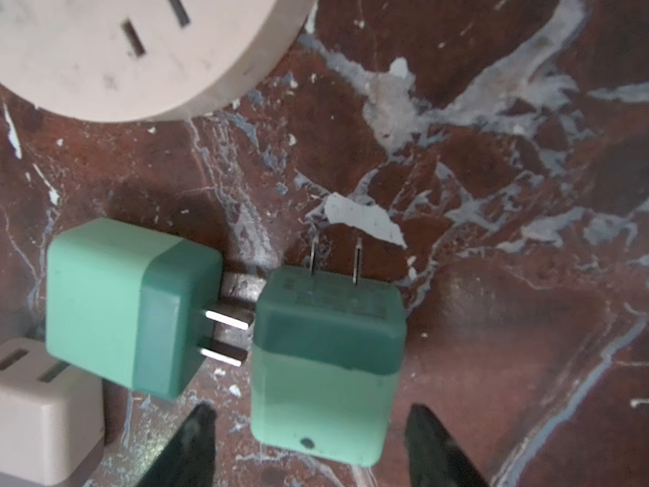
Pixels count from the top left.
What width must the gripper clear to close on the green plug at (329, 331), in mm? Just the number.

40

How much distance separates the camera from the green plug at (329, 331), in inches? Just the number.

4.0

